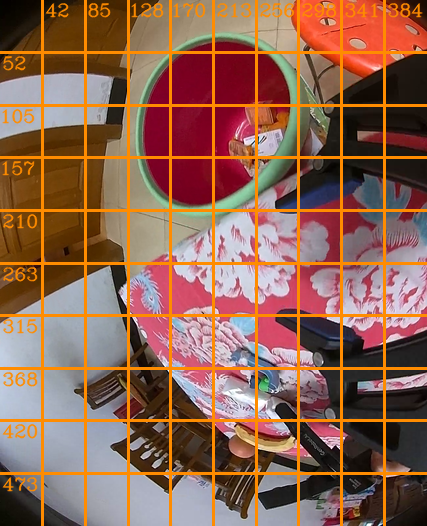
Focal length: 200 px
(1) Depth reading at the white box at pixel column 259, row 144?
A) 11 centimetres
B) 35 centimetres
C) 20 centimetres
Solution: B
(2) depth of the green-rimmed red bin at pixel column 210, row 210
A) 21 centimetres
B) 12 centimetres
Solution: A
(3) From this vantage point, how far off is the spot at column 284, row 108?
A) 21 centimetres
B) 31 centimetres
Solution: B
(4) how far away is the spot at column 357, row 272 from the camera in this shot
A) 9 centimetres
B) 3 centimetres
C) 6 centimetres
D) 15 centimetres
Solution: D
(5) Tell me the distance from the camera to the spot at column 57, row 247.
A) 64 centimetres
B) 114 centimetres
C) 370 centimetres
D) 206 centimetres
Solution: B
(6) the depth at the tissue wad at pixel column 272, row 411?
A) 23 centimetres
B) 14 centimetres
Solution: A
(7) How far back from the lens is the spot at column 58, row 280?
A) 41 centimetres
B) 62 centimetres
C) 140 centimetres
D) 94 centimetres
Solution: D
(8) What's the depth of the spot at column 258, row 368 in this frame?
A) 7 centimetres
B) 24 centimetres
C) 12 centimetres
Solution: B
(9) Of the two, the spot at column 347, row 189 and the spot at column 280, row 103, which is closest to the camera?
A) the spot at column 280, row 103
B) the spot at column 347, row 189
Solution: B
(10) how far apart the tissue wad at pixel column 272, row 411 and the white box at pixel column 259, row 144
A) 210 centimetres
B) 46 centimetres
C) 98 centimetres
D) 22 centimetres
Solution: B
